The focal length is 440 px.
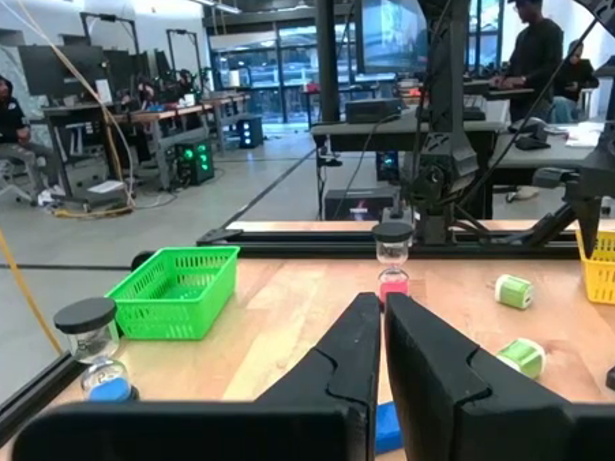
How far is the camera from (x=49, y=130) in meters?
3.744

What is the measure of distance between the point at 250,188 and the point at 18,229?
6.283 ft

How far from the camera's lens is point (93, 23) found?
4.489 meters

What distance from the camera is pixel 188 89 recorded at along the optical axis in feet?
14.958

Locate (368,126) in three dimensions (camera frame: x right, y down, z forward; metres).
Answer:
(0.151, -0.254, 1.069)

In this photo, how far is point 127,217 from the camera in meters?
3.761

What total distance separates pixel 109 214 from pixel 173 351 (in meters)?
3.725

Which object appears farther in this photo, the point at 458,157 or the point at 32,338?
the point at 32,338

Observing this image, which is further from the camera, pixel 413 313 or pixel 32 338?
pixel 32 338

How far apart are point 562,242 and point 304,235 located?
39.2 cm

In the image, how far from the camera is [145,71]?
431.6 cm

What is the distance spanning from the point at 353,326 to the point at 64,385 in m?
0.447

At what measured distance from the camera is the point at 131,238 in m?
3.278

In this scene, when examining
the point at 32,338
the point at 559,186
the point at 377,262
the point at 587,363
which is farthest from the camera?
the point at 32,338

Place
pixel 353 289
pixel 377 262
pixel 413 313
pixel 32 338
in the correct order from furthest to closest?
pixel 32 338, pixel 377 262, pixel 353 289, pixel 413 313

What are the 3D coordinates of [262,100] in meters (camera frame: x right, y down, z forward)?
(-0.476, -1.398, 4.778)

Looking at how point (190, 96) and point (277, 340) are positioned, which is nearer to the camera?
point (277, 340)

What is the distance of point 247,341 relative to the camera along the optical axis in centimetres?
48.5

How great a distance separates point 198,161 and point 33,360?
2.768 meters

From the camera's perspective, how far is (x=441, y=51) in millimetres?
557

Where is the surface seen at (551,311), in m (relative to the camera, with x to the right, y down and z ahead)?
(0.275, 0.091, 0.479)

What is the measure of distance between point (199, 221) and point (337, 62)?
8.504 feet

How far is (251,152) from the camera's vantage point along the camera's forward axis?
5.193 metres
